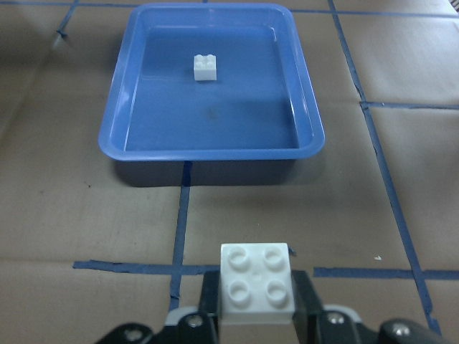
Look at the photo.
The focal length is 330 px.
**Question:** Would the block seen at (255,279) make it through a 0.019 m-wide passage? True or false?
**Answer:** false

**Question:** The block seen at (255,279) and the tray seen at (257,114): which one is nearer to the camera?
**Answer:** the block

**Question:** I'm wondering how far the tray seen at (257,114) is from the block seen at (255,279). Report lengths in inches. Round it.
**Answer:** about 13 in

